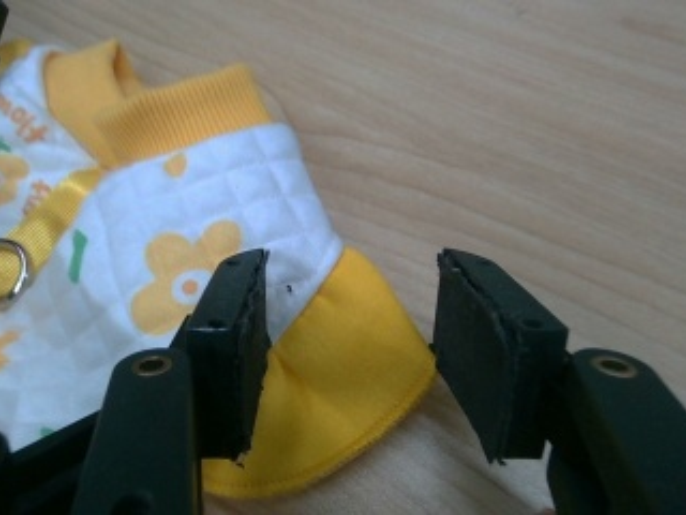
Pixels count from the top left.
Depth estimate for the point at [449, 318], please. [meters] 0.09 m.
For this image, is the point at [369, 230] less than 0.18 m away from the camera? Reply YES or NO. YES.
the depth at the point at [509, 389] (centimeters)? 7 cm.
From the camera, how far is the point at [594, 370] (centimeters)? 7 cm.
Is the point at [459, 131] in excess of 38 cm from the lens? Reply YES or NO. NO.
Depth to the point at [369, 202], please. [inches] 6 in.
